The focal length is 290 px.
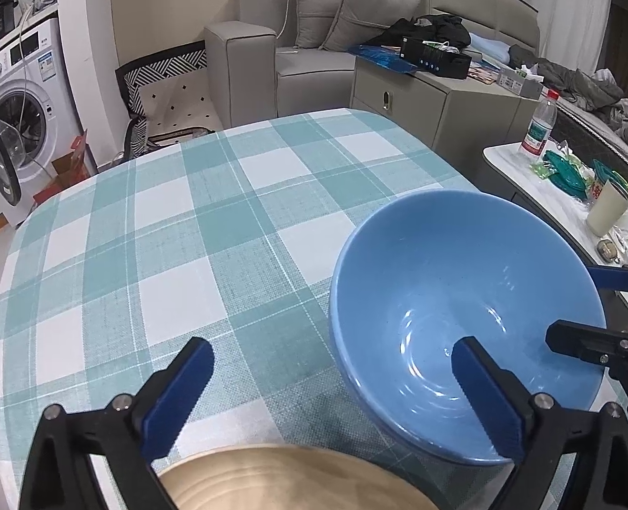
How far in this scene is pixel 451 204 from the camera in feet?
0.591

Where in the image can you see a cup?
[610, 208]

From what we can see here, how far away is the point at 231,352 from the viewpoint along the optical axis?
0.696 ft

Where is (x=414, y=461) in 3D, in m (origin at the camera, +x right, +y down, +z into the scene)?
(0.068, 0.146, 0.159)

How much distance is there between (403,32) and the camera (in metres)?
1.074

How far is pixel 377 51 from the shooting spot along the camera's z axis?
2.417ft

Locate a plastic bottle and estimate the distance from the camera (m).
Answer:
[541,125], 0.525 m

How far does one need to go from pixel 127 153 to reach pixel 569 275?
1.538m

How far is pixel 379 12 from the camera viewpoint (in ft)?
3.330

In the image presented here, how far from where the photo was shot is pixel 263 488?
13.7 centimetres

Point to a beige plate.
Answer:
[298,505]

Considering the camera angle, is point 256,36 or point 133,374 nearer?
point 133,374

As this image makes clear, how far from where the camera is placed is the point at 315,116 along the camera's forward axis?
18.58 inches

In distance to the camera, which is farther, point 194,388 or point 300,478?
point 300,478

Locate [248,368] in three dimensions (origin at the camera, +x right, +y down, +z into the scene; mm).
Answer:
(-50, 85, 205)

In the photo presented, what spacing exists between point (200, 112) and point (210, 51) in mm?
481

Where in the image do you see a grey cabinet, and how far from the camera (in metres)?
(431, 101), 0.613 metres

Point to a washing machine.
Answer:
[16,101]

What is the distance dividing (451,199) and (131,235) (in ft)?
1.046

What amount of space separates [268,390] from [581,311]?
224mm

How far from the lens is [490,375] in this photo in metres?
0.074

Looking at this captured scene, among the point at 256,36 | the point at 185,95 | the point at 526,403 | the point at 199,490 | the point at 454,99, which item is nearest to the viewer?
the point at 526,403

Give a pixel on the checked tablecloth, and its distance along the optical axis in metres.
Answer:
(169, 234), 0.288 metres
